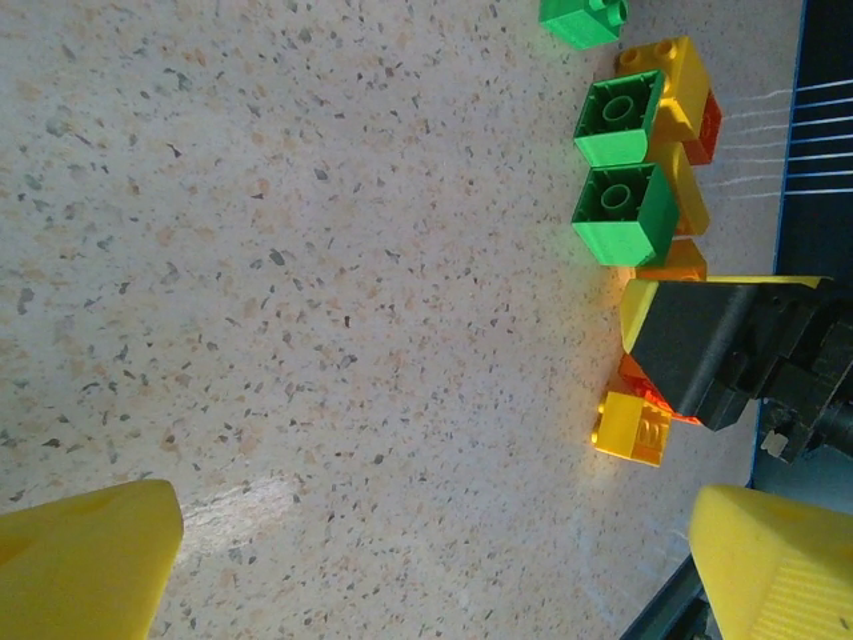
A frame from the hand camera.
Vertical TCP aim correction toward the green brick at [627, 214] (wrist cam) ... Up.
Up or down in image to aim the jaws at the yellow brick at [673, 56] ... Up.
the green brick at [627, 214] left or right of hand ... Right.
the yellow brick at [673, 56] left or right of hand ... Right.
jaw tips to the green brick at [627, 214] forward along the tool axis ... 15.8 cm.
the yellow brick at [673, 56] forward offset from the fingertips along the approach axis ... 19.6 cm.
